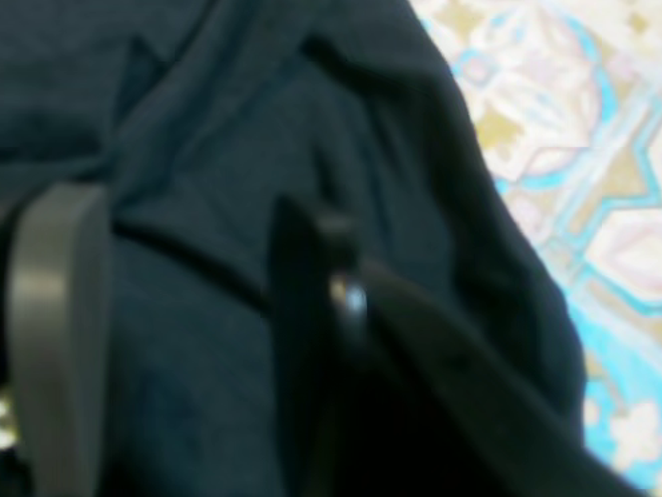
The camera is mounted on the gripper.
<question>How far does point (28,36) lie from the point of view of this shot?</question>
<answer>Roughly 17.9 centimeters from the viewpoint.</answer>
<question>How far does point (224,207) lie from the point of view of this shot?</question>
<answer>Roughly 19.3 centimeters from the viewpoint.</answer>
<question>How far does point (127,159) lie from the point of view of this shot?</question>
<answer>Roughly 17.9 centimeters from the viewpoint.</answer>
